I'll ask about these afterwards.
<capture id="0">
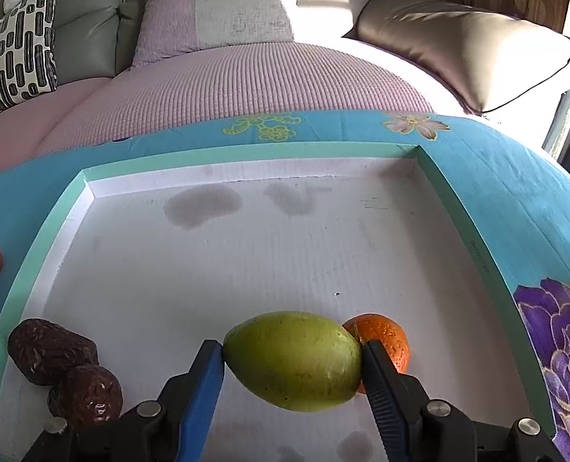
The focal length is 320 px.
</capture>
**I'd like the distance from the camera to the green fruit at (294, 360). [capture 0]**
3.9 inches

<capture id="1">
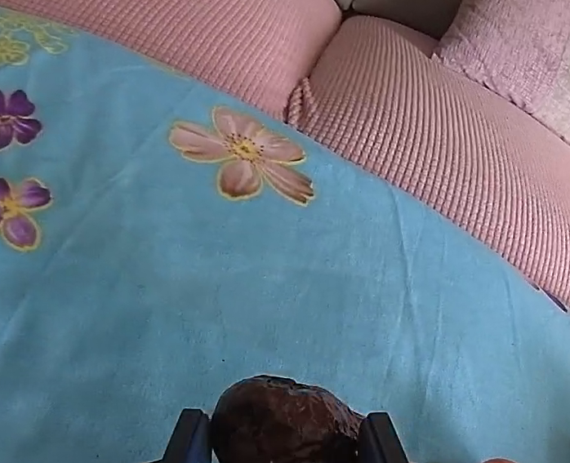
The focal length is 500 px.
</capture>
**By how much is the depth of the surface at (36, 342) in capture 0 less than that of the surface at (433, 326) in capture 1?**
5.3 inches

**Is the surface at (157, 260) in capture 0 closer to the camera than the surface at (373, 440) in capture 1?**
no

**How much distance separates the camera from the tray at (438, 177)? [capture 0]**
8.6 inches

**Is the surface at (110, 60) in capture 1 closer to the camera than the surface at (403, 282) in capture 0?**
no

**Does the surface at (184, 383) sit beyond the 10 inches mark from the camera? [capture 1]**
no

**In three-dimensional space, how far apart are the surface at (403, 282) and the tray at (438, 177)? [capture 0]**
3.6 inches

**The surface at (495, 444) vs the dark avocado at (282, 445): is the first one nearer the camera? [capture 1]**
no

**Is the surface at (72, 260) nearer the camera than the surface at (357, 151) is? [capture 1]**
yes

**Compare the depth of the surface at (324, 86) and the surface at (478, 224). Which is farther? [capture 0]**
the surface at (324, 86)

